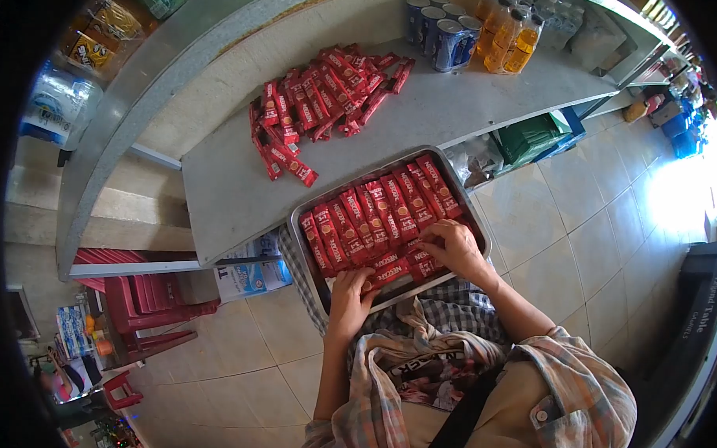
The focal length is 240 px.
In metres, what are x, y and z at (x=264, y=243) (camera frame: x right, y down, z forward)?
(-0.373, 0.073, 0.910)

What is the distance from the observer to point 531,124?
0.60 metres

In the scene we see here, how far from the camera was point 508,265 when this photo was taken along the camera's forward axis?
0.91 metres

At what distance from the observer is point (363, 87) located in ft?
1.48

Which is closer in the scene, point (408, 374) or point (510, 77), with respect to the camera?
point (408, 374)

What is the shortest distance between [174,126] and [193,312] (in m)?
0.83

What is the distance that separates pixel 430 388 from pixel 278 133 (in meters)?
0.55

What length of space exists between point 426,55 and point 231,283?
1016 millimetres

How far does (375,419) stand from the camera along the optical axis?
17.6cm

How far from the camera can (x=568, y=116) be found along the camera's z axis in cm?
68.4

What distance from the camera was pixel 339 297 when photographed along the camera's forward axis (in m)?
0.40

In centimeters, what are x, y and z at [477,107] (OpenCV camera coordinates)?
(27.3, -28.0, 46.8)

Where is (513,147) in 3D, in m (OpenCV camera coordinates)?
(0.542, -0.284, 0.700)

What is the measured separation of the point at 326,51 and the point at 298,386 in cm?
133.2

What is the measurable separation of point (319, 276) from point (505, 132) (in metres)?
0.79

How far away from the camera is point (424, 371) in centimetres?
27.3

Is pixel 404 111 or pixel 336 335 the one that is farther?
pixel 404 111

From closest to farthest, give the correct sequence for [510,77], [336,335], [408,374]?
[408,374] → [336,335] → [510,77]

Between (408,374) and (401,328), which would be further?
(401,328)

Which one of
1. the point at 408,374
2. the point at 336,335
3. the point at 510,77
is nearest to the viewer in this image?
the point at 408,374

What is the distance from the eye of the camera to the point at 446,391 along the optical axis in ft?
0.73

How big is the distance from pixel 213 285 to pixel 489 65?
64.94 inches

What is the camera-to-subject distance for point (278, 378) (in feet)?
3.28
